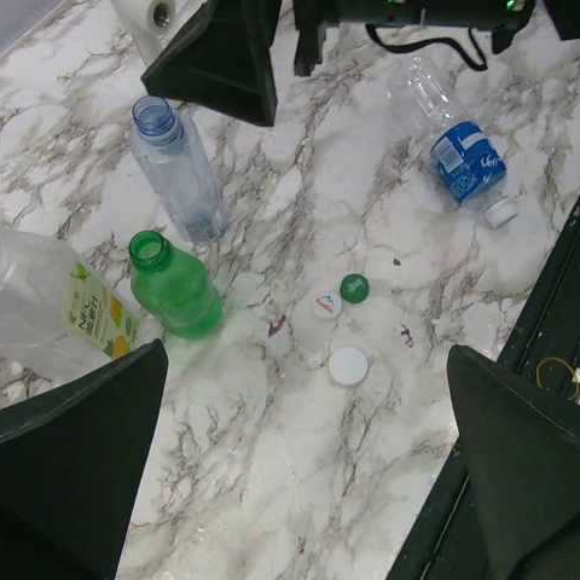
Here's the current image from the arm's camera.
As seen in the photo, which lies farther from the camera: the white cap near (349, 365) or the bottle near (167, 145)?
the white cap
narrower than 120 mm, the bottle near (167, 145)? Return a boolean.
true
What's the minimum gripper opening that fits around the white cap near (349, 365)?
38 mm
